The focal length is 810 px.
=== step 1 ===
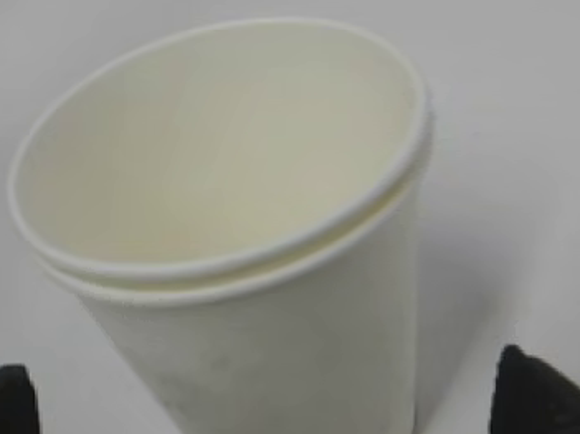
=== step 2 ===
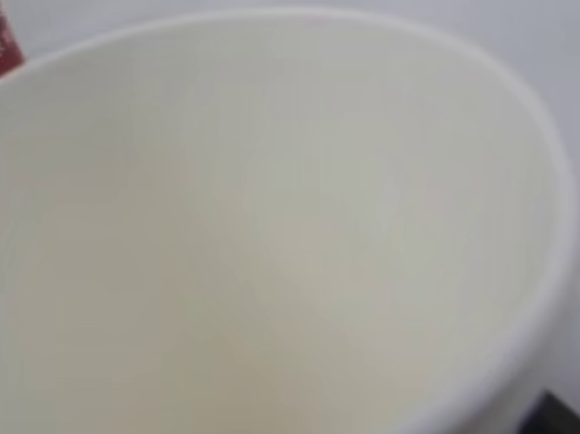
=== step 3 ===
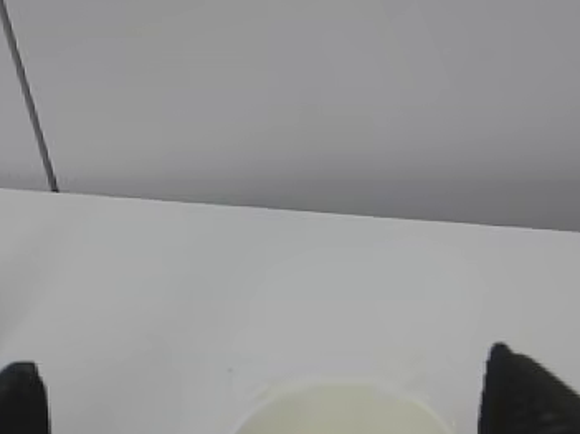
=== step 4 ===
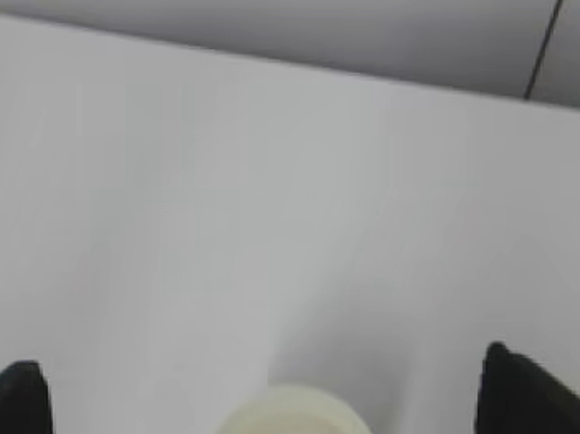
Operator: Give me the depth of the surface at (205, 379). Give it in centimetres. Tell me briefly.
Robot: The surface at (205, 379) sits about 44.1 cm away.
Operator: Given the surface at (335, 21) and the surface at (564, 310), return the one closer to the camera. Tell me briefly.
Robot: I'd say the surface at (564, 310).
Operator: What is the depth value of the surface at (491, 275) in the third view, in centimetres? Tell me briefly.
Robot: Looks like 46.0 cm.
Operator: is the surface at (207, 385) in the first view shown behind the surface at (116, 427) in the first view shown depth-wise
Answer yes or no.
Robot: No.
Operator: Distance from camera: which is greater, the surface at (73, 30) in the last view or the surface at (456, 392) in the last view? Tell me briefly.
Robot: Looks like the surface at (73, 30) in the last view.
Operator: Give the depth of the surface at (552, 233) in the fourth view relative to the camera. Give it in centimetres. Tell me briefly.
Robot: 47.3 cm, roughly.
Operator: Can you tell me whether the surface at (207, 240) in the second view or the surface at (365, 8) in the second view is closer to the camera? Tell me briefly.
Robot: The surface at (207, 240) in the second view, it seems.
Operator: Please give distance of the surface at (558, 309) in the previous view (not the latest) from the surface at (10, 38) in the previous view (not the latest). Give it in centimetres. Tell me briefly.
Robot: Somewhere around 41.2 cm.
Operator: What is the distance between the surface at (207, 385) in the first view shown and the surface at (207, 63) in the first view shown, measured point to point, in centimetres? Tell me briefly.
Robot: About 6.9 cm, straight-line.
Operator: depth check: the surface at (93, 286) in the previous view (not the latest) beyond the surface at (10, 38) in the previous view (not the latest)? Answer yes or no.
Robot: No.
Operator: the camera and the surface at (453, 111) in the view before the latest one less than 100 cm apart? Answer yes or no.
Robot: Yes.
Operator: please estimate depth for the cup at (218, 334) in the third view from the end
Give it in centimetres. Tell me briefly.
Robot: Roughly 13.2 cm.
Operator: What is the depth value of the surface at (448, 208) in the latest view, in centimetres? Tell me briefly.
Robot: Somewhere near 48.5 cm.
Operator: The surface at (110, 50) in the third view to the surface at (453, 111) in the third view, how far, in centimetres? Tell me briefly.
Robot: About 23.8 cm, straight-line.
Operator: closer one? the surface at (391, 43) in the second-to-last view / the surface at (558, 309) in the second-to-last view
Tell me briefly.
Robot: The surface at (558, 309) in the second-to-last view, it seems.
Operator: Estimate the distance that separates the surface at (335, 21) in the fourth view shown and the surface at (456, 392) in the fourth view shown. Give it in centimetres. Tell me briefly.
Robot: Approximately 26.5 cm.
